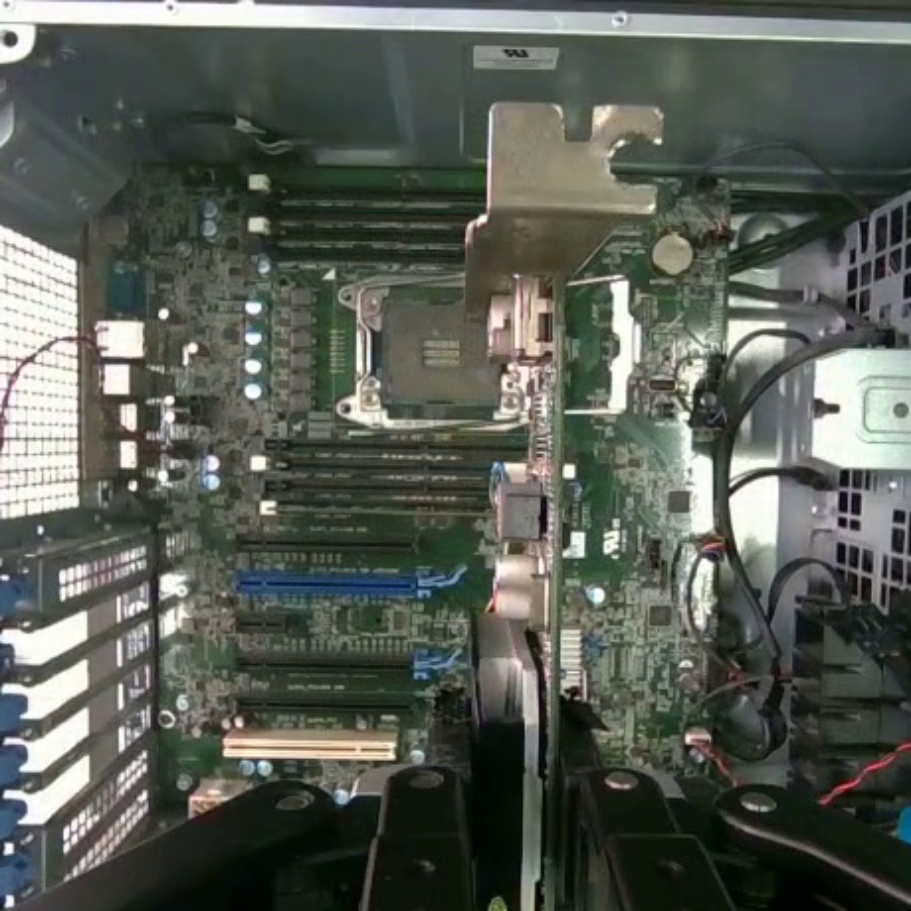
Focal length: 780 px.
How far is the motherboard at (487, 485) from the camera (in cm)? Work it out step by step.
True size ≈ 28.8 cm
Edges: (129, 485), (708, 485)
Size in pixels = 708 - 129 = 579 px
Distance = focal length × true size / size in pixels = 780 × 28.8 / 579 = 38.8 cm
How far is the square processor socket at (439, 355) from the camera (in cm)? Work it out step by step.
True size ≈ 4.9 cm
Edges: (438, 402), (441, 303)
Size in pixels = √((441 - 438)² + (402 - 303)²) = 99 px
Distance = focal length × true size / size in pixels = 780 × 4.9 / 99 = 38.6 cm
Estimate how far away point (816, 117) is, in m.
0.312
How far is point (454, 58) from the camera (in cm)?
27.0
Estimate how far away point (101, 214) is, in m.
0.359
